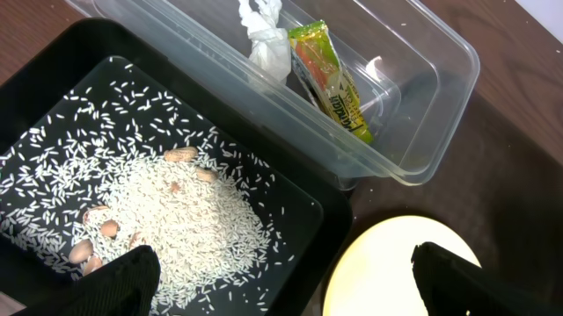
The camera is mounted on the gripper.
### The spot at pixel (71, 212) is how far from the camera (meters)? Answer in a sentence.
Relative to the camera, the spot at pixel (71, 212) sits at a depth of 0.22 m.

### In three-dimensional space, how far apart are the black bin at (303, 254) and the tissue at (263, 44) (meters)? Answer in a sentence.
The Euclidean distance from the black bin at (303, 254) to the tissue at (263, 44) measures 0.20 m.

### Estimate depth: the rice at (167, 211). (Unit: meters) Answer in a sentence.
Relative to the camera, the rice at (167, 211) sits at a depth of 0.24 m.

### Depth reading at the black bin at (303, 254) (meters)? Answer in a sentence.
From the viewpoint of this photo, the black bin at (303, 254) is 0.27 m away.

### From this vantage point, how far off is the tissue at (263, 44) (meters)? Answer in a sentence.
The distance between the lens and the tissue at (263, 44) is 0.25 m.

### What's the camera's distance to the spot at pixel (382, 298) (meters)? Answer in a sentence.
In this image, the depth of the spot at pixel (382, 298) is roughly 0.28 m.

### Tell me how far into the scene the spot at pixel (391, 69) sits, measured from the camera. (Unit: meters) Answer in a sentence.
From the viewpoint of this photo, the spot at pixel (391, 69) is 0.30 m away.

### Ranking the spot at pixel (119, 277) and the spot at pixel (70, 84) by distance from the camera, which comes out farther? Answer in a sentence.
From the camera's viewpoint, the farther of the spot at pixel (119, 277) and the spot at pixel (70, 84) is the spot at pixel (70, 84).

